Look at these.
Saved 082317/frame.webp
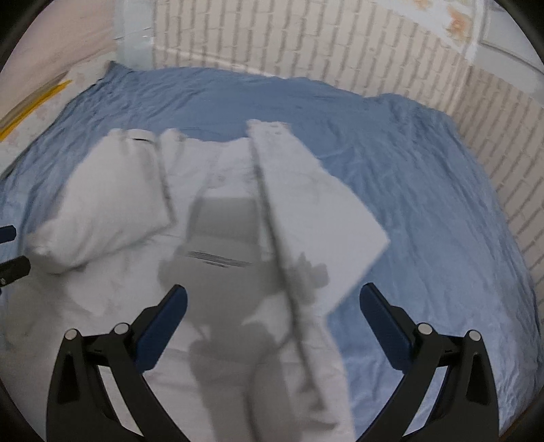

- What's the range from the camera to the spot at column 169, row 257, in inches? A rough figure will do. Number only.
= 9
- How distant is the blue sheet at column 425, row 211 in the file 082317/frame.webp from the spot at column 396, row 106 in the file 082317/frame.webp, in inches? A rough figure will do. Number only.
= 26
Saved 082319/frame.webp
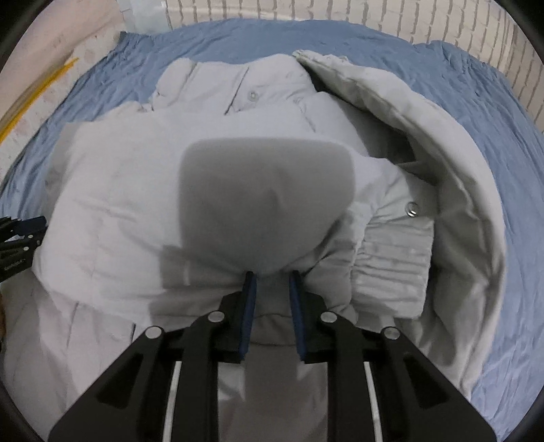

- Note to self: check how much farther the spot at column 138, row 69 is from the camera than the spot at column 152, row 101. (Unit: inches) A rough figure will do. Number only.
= 8
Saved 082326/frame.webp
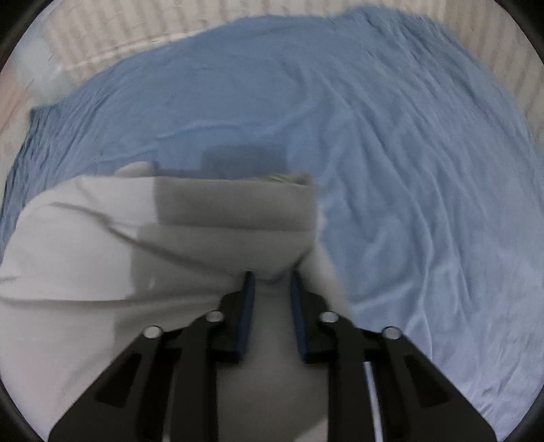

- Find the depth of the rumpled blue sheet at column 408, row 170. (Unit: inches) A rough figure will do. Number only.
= 8
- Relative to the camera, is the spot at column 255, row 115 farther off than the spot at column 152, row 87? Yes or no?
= No
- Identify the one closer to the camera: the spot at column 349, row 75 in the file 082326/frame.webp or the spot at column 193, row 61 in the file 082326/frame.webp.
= spot at column 349, row 75 in the file 082326/frame.webp
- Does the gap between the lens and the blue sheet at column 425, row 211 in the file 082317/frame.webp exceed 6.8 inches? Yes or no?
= Yes
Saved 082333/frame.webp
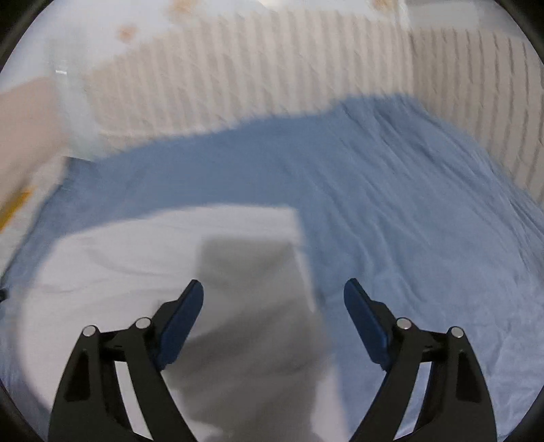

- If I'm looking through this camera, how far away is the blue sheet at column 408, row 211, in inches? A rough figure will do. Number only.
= 13
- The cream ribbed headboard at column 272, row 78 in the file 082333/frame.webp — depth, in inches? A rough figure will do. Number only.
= 32
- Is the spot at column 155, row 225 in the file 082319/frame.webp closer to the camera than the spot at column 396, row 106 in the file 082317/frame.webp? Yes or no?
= Yes
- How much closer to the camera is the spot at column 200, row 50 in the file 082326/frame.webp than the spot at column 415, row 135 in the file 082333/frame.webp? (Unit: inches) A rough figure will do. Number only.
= 7
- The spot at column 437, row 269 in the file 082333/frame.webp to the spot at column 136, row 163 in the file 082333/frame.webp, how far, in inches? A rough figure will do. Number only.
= 36
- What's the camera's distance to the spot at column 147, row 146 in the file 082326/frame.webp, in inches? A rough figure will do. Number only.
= 10
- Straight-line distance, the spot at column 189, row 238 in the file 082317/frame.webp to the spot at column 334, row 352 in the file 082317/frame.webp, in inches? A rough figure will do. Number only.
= 8
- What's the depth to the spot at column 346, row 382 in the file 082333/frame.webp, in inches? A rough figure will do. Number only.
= 6
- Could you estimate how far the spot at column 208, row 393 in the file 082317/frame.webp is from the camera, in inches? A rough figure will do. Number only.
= 6
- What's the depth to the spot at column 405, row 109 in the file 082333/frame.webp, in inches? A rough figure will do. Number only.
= 27
